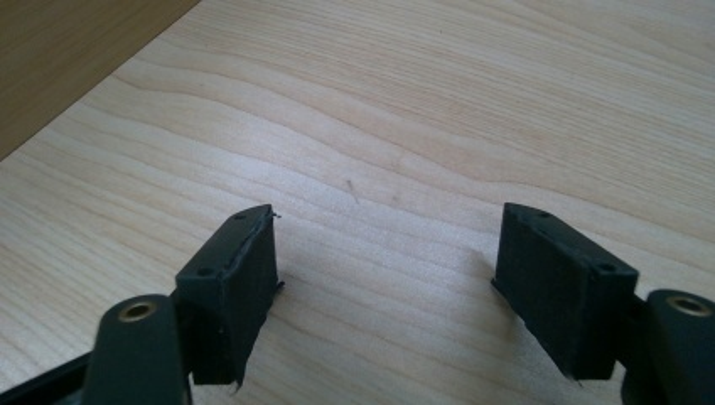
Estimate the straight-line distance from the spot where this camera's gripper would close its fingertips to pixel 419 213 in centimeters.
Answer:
1.2

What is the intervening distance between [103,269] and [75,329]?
1.7 cm

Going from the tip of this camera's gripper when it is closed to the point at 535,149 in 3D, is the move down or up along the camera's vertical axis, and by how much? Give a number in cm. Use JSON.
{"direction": "up", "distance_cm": 2.5}

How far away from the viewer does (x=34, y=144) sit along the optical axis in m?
0.130

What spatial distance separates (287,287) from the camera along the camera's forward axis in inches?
4.10

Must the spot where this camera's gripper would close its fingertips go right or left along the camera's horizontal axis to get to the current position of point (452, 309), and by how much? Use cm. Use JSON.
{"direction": "right", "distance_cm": 1.8}

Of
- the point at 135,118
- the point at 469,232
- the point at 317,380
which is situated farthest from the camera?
the point at 135,118

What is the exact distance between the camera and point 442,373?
0.304 feet

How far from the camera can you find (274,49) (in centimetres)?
15.7

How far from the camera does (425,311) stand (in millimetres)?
101

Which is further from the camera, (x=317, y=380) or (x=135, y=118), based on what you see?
(x=135, y=118)

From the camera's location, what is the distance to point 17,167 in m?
0.124

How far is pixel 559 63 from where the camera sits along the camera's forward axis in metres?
0.154

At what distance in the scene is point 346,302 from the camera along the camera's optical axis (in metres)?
0.102

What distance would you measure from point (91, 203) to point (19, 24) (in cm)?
6.0

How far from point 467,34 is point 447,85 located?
0.035 m

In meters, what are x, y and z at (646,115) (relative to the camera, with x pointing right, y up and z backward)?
(0.111, 0.033, -0.139)

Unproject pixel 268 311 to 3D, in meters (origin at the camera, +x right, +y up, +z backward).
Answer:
(-0.024, -0.030, -0.099)

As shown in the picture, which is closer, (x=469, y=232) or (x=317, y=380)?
(x=317, y=380)

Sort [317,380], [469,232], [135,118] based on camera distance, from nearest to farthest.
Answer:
[317,380]
[469,232]
[135,118]

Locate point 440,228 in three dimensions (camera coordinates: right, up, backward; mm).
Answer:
(26, -8, -114)

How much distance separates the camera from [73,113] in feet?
0.450

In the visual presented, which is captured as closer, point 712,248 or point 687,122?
point 712,248

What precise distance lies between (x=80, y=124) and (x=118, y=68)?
0.031 m

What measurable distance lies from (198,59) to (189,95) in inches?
0.83

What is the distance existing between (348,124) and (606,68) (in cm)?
11.3

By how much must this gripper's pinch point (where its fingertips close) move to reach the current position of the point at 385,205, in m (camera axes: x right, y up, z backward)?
(0.000, 0.006, -0.006)
